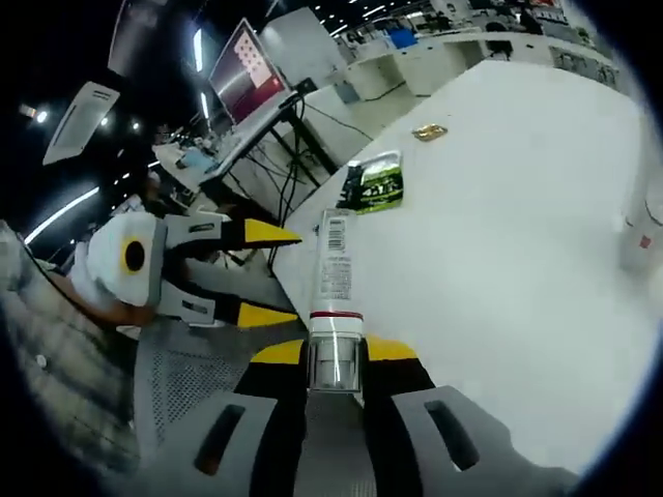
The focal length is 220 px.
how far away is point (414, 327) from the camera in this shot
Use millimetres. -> about 186 millimetres
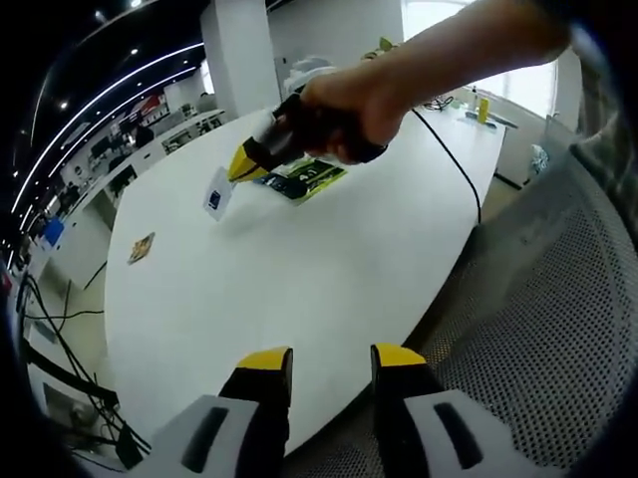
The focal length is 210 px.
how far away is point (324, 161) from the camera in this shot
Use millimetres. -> about 369 millimetres
